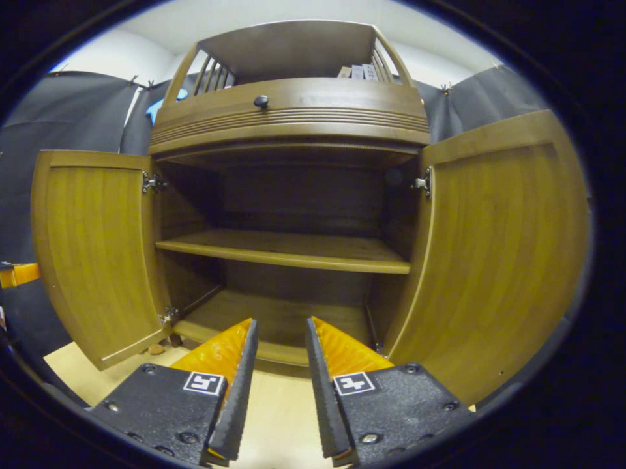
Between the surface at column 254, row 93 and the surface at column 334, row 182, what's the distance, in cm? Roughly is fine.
I get 35 cm.

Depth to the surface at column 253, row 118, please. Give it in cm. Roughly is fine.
Approximately 29 cm.

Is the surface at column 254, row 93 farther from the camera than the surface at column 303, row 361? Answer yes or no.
no

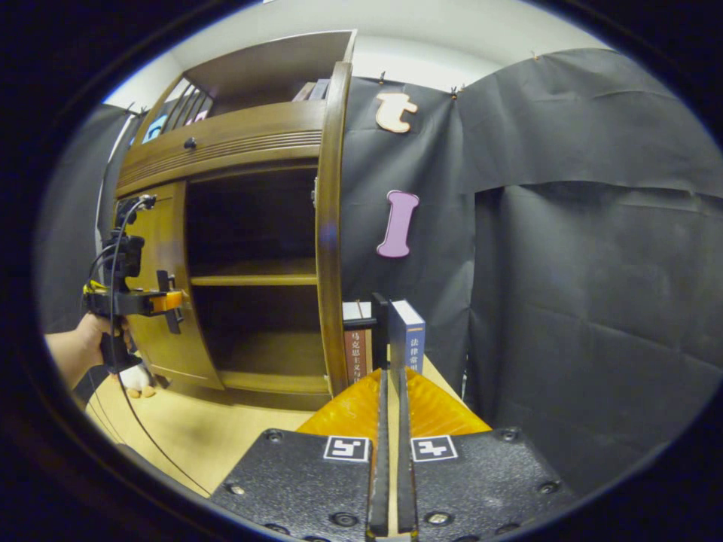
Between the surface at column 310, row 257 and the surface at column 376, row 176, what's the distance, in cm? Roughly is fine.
I get 59 cm.

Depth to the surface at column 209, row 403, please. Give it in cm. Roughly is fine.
Approximately 50 cm.

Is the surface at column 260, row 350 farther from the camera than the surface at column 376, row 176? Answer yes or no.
no

